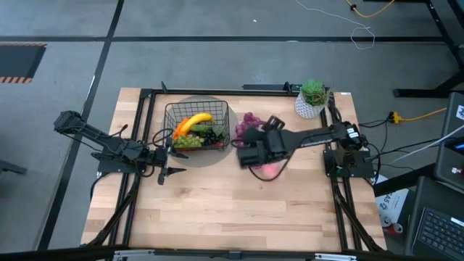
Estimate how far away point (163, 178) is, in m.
0.84
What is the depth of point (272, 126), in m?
0.77
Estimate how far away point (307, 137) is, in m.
0.63
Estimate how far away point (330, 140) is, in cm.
62.8
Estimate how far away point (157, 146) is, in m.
0.84
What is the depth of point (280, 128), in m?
0.77
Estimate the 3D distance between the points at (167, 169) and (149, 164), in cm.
7.1
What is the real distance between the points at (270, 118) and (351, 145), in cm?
25.1
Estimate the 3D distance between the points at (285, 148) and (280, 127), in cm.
17.7
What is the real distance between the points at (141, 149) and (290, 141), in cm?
50.3
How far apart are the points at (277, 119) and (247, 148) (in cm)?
15.5
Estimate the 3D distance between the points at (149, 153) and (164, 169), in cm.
8.2
